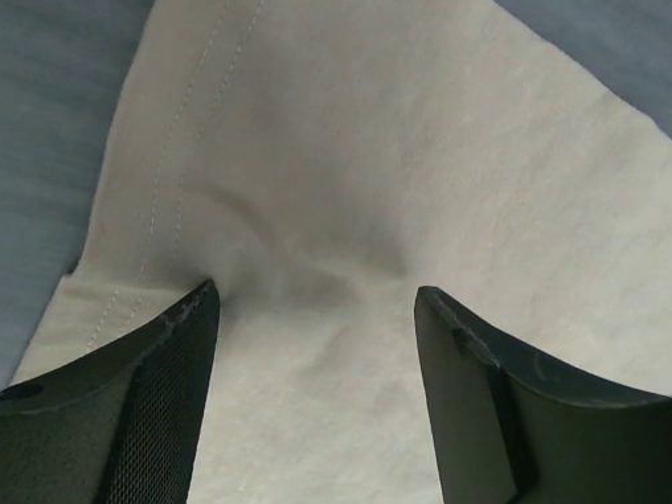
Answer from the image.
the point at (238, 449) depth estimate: 17.8 cm.
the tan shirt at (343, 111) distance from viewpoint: 14.0 cm.
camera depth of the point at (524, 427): 7.3 cm.
